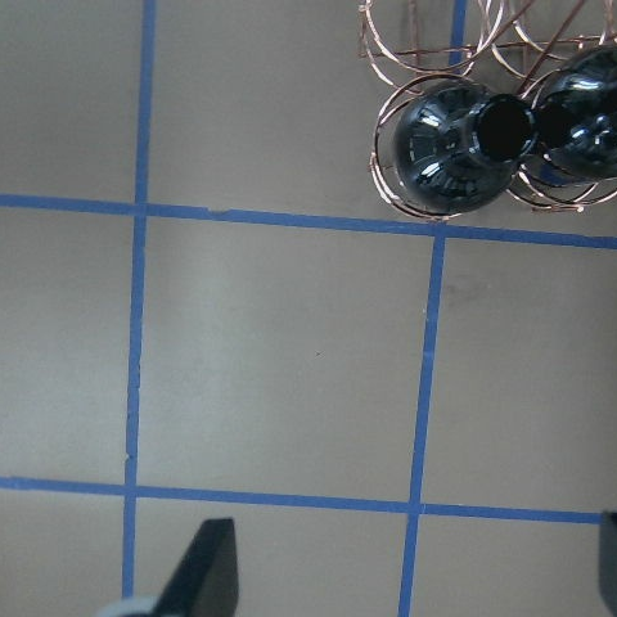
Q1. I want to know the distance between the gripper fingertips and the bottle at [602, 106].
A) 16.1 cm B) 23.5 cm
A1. B) 23.5 cm

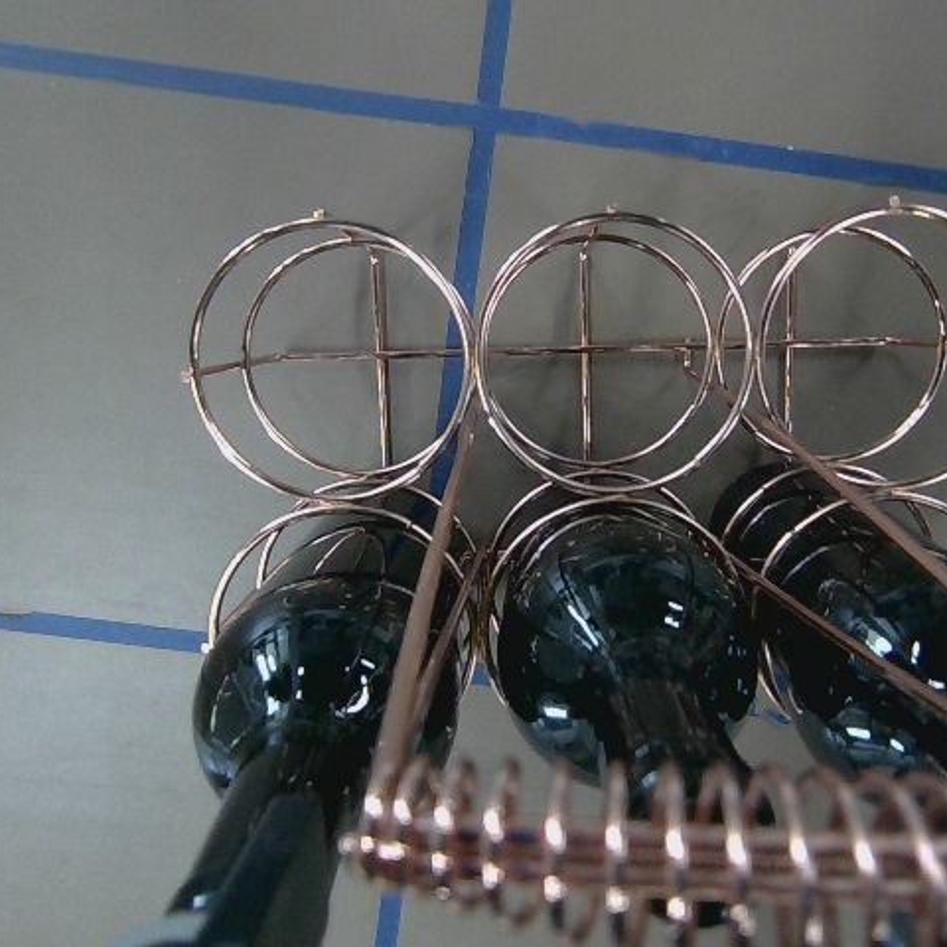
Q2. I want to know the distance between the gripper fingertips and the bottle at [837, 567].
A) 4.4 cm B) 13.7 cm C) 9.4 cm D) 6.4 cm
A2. B) 13.7 cm

